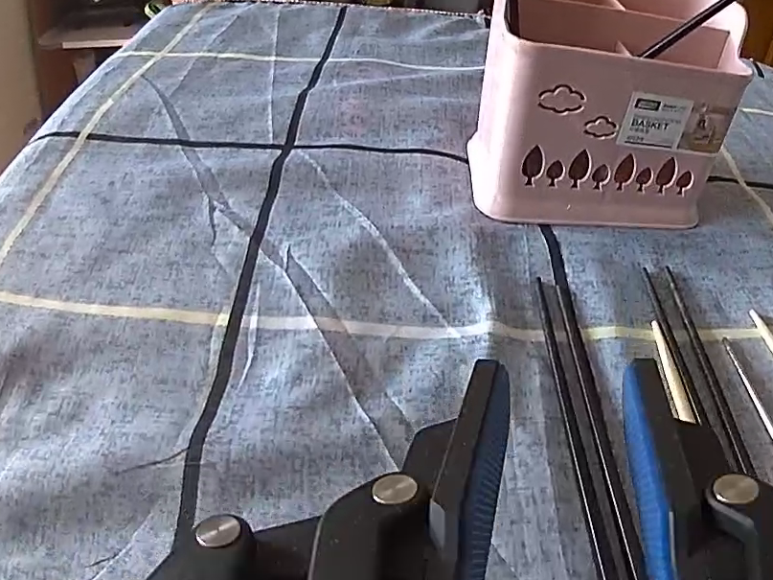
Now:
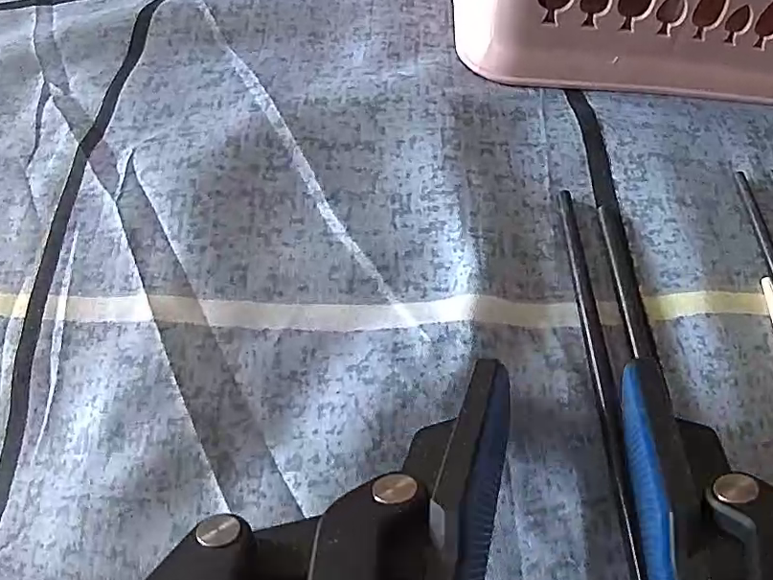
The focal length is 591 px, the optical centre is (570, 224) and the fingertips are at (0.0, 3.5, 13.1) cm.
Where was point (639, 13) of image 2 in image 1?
[581, 177]
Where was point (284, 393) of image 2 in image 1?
[391, 364]
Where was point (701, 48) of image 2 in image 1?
[622, 196]
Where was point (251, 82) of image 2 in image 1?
[357, 214]
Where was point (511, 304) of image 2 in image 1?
[510, 329]
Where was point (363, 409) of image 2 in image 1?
[434, 370]
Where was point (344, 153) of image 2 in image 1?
[416, 255]
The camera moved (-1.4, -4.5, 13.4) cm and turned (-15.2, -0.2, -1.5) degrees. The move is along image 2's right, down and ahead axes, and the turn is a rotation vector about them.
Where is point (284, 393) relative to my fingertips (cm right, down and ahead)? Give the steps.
In image 1: (391, 364)
Lens distortion: large, but it has little effect on this depth
With the camera's turn undone = (391, 364) rotated by (15.2, 0.2, 1.5) degrees = (396, 200)
Parallax in y = 200 - 393 = -193 px
Pixels from centre = 200 - 224 = -24 px
Depth = (focal length * move down - pixels from centre * move ahead) / parallax = (591 * (-4.5) - (-24) * 13.4) / (-193) = (-2659.5 - (-321.6)) / (-193) = -2337.9 / (-193) = 12.1 cm
Right of the camera ~ -6.6 cm
Down from the camera ~ 3.9 cm
Offset = (right, down, depth) - fingertips = (-6.6, 3.9, 12.1) - (0.0, 3.5, 13.1) = (-6.6, 0.4, -1.0) cm
Is that point where the fingertips would close? no
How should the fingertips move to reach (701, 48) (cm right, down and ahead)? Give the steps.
In image 1: (622, 196)
Lens distortion: too large to triangulate
Estimated depth ~ 20.9 cm
Right of the camera ~ 4.9 cm
Down from the camera ~ -6.6 cm
Offset = (right, down, depth) - fingertips = (4.9, -6.6, 20.9) - (0.0, 3.5, 13.1) = (4.9, -10.1, 7.8) cm
Is that point where the fingertips would close? no
